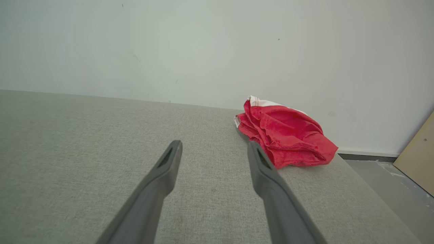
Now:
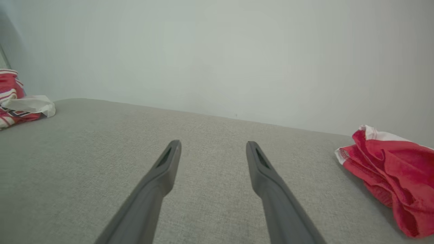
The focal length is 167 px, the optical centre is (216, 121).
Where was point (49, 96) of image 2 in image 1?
out of view
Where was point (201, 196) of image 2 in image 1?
[106, 160]
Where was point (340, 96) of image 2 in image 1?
[256, 81]
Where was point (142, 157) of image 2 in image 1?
[49, 135]
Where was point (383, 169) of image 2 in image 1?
[258, 125]
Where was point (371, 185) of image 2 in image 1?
[250, 137]
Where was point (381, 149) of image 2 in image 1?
[260, 112]
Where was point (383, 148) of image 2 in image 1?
[262, 111]
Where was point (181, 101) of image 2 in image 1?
[111, 90]
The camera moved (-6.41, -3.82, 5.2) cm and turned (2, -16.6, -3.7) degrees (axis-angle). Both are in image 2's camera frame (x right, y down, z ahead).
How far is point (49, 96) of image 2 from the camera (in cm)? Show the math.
Same point in image 1: out of view, so can't triangulate
Depth by eye ≈ 95.4 cm
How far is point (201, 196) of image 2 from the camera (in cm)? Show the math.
Same point in image 1: (106, 160)
Lens distortion: small
Corrected for the turn = (106, 160) rotated by (-2, 16.6, 3.7) degrees = (163, 156)
Shift in y = 156 - 196 = -40 px
Pixels from centre = 156 - 121 = 35 px
Depth = (focal length * move down - pixels from centre * move ahead) / shift = (167 * (-3.82) - 35 * 5.2) / (-40) = (-637.94 - 182) / (-40) = -819.94 / (-40) = 20.5 cm
